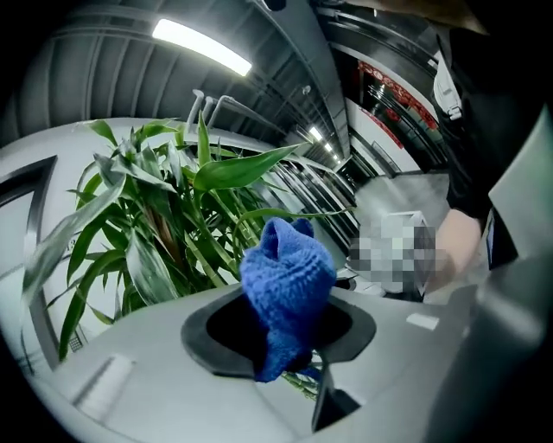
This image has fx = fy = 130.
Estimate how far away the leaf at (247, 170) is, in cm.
16.2
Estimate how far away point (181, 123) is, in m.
1.312
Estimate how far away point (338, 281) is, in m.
0.149
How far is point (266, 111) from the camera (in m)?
2.127
